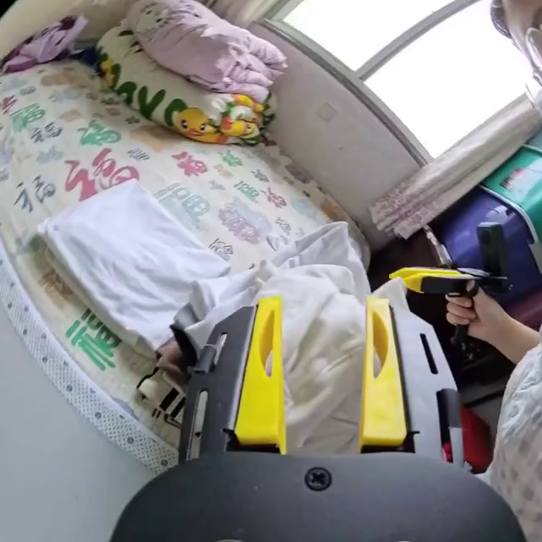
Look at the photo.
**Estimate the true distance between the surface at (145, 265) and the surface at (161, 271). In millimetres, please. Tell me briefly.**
Roughly 37 mm in a straight line.

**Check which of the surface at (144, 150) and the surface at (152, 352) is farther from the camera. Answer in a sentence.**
The surface at (144, 150) is the more distant one.

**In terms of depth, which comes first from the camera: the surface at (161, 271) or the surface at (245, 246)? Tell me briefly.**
the surface at (161, 271)

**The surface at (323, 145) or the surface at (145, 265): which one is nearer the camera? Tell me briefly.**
Should be the surface at (145, 265).

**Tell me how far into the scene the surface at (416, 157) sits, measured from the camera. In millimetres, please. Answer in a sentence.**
It's 1126 mm away.

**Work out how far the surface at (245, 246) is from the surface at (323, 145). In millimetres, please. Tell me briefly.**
Roughly 954 mm in a straight line.

